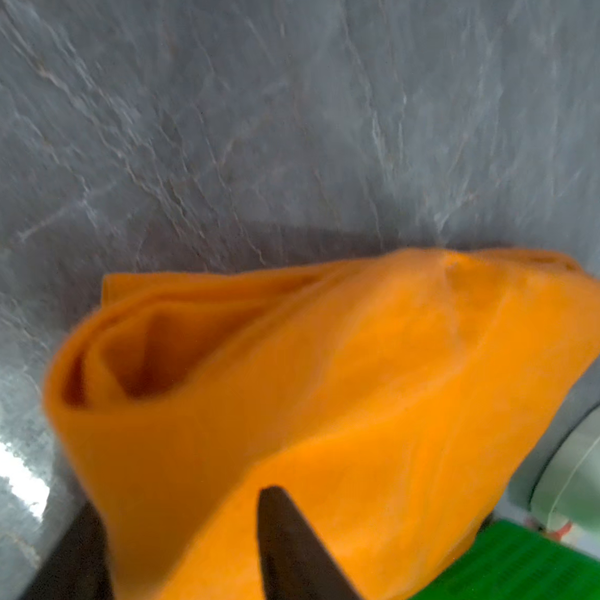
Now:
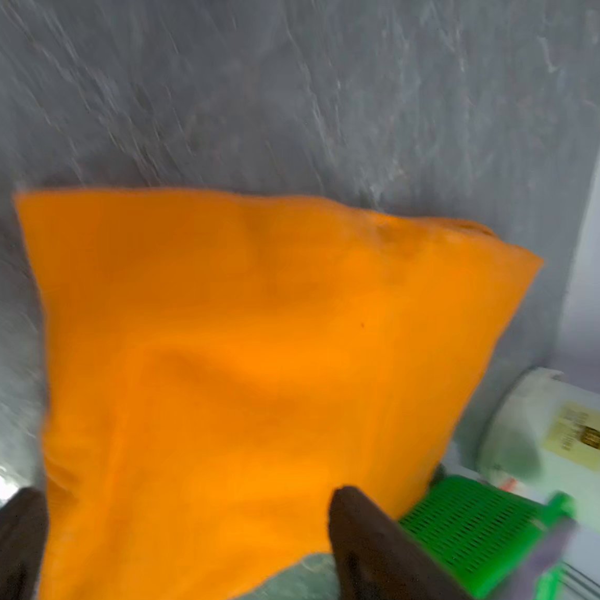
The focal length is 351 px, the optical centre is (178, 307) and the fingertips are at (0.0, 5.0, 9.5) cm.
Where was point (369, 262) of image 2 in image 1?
[440, 321]
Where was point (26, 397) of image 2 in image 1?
[32, 462]
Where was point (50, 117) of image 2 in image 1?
[58, 155]
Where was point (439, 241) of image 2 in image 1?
[520, 285]
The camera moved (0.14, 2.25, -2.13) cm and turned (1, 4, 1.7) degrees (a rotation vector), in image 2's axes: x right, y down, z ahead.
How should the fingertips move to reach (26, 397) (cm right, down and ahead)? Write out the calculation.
Match in image 1: (32, 462)
Lens distortion: small
With the camera's turn undone = (32, 462) rotated by (-1, -4, -1.7) degrees = (6, 479)
Disparity in y = 479 - 397 = 82 px
Pixels from centre = 479 - 307 = 172 px
Depth = (focal length · move down - pixels from centre · move ahead) / disparity = (351 · 2.25 - 172 · (-2.13)) / 82 = (789.75 - (-366.36)) / 82 = 1156.11 / 82 = 14.1 cm
Right of the camera ≈ -6.1 cm
Down from the camera ≈ 3.4 cm
From the fingertips = (right, down, depth) - fingertips = (-6.1, 3.4, 14.1) - (0.0, 5.0, 9.5) = (-6.1, -1.6, 4.6) cm
If I closed now, would that point be between the fingertips? no
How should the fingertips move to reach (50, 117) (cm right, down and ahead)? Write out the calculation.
Match in image 1: (58, 155)
Lens distortion: small, but non-square pixels can throw off triangulation
Depth by eye ≈ 12.0 cm
Right of the camera ≈ -4.4 cm
Down from the camera ≈ -6.1 cm
From the fingertips = (right, down, depth) - fingertips = (-4.4, -6.1, 12.0) - (0.0, 5.0, 9.5) = (-4.4, -11.1, 2.5) cm
If I closed now, would that point be between the fingertips? no
